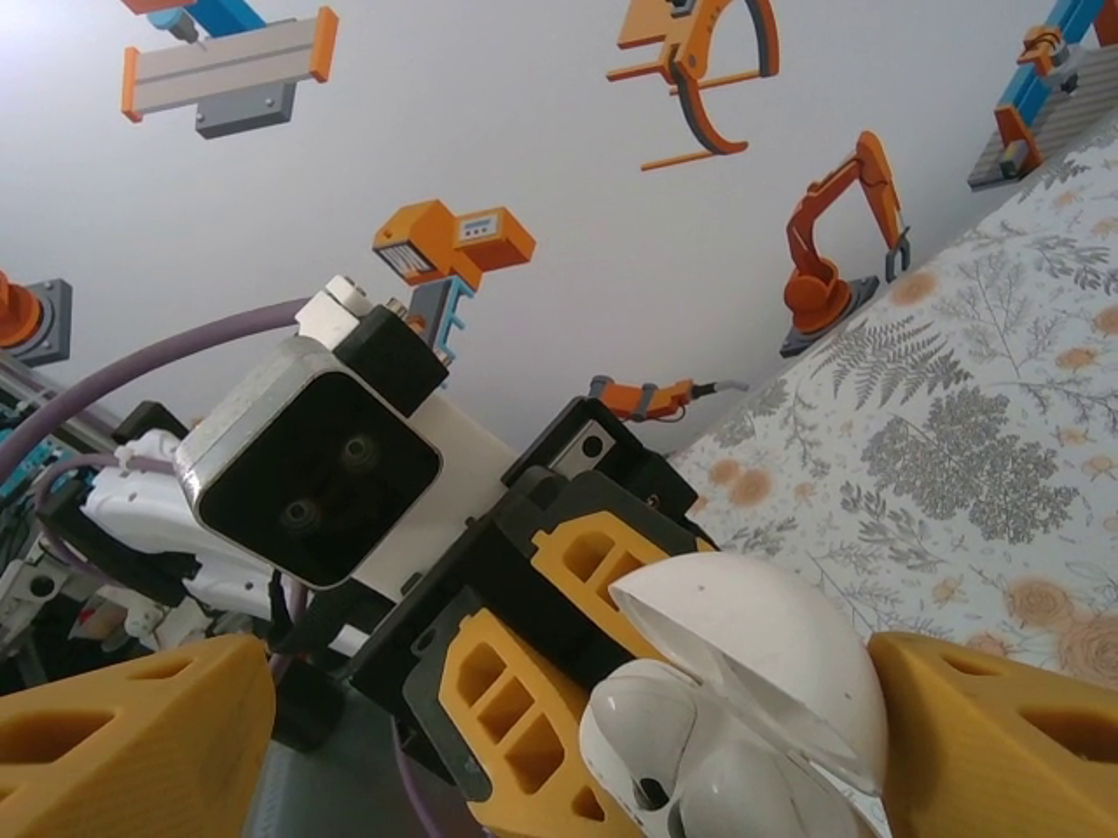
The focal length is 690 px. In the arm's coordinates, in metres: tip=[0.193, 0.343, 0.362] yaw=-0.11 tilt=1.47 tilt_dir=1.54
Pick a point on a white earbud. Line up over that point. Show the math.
White earbud: pixel (641, 714)
Where the gripper would land: (611, 704)
Offset right in the picture ≈ 0.004 m
Offset up in the picture ≈ -0.003 m
Picture right, in the arm's axes = (cos(yaw), sin(yaw)) = (cos(-0.11), sin(-0.11)) = (0.994, -0.110)
Picture up, in the arm's axes = (-sin(yaw), cos(yaw)) = (0.110, 0.994)
Move = offset right * picture right + offset up * picture up = 0.004 * (0.994, -0.110) + (-0.003) * (0.110, 0.994) = (0.004, -0.003) m
Target = tip + move = (0.193, 0.343) + (0.004, -0.003) = (0.197, 0.340) m
Distance to move = sqrt(0.004^2 + (-0.003)^2) = 0.005 m
Lined up before the move (within 0.02 m)? 0.005 < 0.02, so yes
